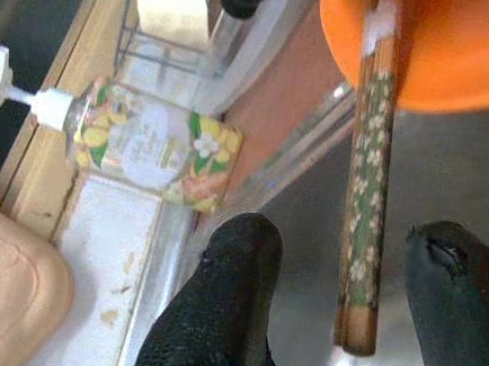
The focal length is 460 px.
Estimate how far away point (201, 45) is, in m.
0.457
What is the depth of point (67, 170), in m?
0.452
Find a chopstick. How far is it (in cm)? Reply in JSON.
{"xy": [367, 190], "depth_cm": 10.7}
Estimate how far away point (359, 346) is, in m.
0.094
